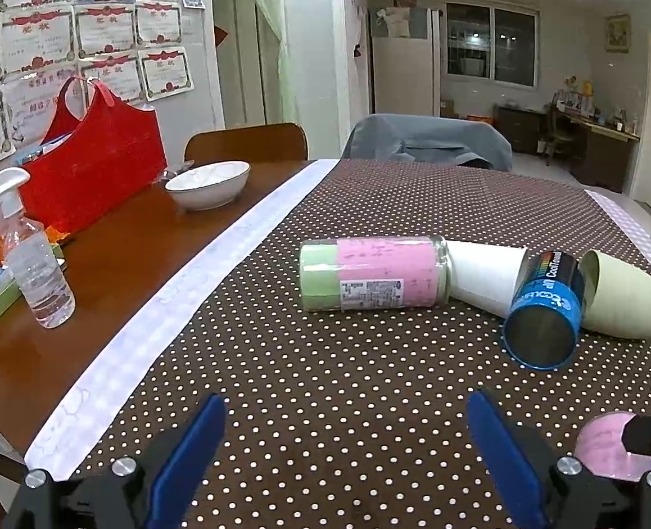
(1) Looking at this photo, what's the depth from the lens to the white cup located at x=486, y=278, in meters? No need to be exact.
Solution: 0.28 m
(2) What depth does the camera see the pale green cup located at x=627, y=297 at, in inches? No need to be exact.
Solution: 9 in
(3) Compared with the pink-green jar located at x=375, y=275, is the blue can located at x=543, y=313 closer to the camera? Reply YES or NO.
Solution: YES
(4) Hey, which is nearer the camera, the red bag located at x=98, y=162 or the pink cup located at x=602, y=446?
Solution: the pink cup
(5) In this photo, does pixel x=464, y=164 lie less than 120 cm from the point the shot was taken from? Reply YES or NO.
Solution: YES
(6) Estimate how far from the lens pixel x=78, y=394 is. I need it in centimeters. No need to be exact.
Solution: 25 cm
